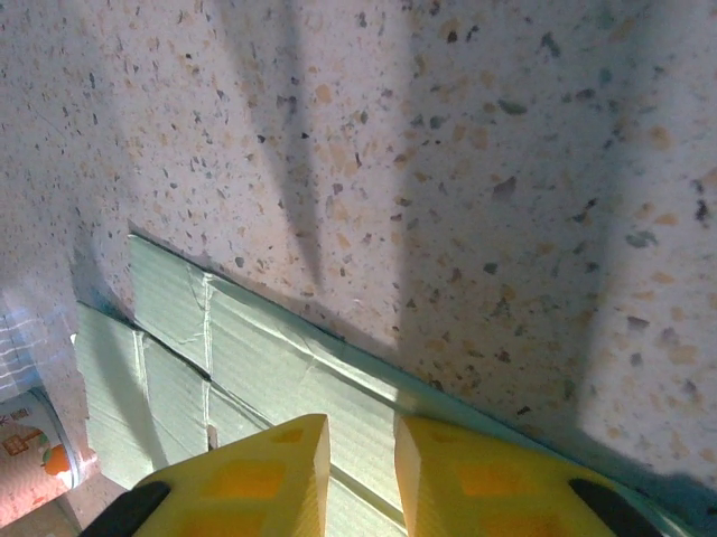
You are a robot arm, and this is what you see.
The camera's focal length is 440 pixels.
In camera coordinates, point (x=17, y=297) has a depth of 26.0 cm.
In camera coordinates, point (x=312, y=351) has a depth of 10.5 cm.
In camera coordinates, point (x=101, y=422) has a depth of 21.9 cm.
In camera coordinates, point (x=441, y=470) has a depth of 6.7 cm.
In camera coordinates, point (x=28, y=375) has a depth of 29.8 cm.
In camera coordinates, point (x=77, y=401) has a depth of 24.1 cm.
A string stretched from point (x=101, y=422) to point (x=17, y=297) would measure 10.5 cm.
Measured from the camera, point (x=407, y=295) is 8.4 cm away.
